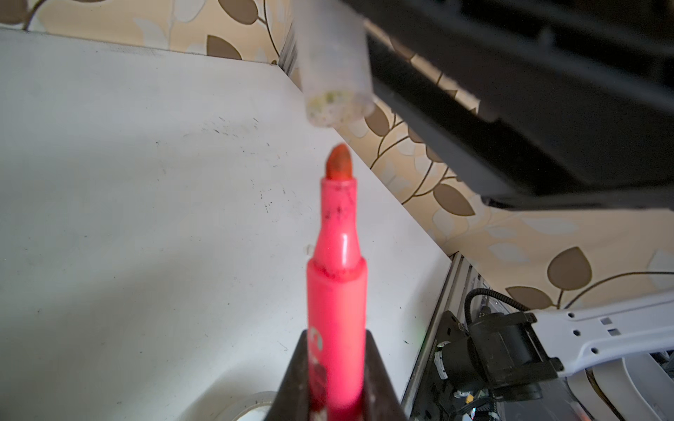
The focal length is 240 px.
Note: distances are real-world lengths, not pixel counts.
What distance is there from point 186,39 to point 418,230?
660mm

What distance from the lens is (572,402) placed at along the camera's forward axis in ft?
1.64

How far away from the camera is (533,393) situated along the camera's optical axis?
0.868 feet

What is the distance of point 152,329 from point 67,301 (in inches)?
2.80

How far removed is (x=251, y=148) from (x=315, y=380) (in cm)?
42.7

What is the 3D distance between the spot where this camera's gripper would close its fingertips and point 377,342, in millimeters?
288

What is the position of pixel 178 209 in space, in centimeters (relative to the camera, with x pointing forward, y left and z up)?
(30.2, 20.3, 0.0)

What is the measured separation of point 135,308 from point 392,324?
33.1cm

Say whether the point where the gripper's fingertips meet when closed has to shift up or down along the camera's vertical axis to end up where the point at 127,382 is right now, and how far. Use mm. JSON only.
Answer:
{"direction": "down", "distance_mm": 85}

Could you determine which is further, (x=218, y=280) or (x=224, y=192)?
(x=224, y=192)

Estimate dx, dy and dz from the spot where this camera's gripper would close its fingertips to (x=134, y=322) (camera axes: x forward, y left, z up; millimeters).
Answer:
(127, 190, -48)

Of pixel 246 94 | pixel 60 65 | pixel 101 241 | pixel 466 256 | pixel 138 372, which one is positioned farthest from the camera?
pixel 466 256

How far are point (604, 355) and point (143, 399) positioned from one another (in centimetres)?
44.6

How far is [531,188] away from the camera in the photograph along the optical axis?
0.07 metres

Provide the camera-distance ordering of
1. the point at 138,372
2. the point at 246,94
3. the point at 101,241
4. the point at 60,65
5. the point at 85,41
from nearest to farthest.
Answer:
1. the point at 138,372
2. the point at 101,241
3. the point at 60,65
4. the point at 85,41
5. the point at 246,94

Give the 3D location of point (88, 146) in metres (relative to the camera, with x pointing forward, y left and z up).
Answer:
(0.290, 0.306, 0.073)

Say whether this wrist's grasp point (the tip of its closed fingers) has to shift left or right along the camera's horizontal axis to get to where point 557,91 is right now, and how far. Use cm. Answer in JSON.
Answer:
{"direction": "right", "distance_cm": 3.7}

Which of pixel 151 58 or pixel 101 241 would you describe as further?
pixel 151 58

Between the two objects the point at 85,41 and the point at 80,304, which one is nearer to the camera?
the point at 80,304

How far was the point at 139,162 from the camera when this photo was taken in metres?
0.31

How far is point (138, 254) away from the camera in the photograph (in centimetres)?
25.3

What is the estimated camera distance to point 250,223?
0.35 m

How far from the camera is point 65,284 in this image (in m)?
0.21

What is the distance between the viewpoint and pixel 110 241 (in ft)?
0.81

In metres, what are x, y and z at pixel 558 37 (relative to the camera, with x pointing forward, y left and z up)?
(0.036, -0.034, 0.025)

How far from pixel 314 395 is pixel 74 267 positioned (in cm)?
28.7

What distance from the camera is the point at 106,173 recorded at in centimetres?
28.3
